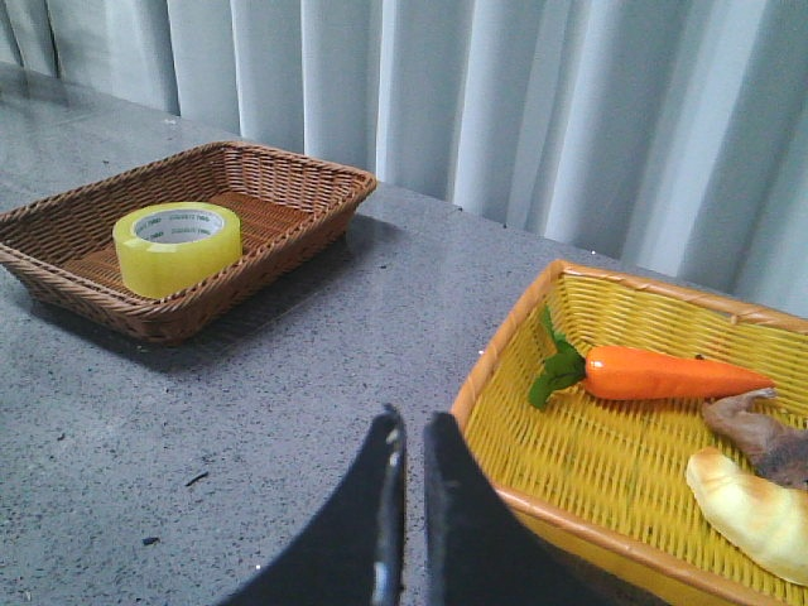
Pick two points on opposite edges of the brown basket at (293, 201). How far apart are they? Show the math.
Real size ≈ 35.0 cm
Opposite edges: (35, 296), (375, 181)
Size in the image = √((375 - 35)² + (296 - 181)²) = 359 px
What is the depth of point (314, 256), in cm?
66.8
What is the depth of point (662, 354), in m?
0.475
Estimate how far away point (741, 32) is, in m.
0.575
